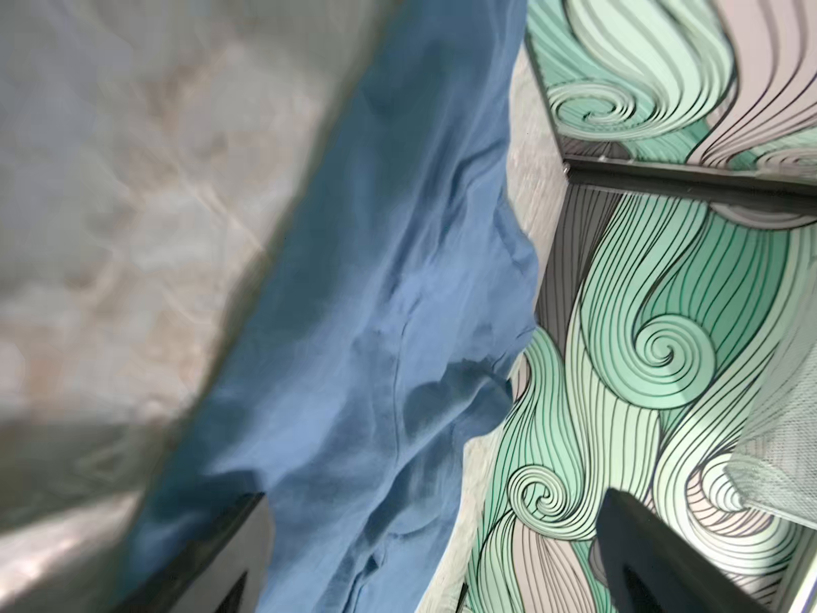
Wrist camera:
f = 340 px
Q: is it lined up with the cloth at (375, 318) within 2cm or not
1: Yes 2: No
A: 2: No
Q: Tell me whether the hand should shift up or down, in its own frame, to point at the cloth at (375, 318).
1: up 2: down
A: 1: up
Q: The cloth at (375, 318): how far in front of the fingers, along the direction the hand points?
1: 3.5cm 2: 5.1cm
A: 2: 5.1cm
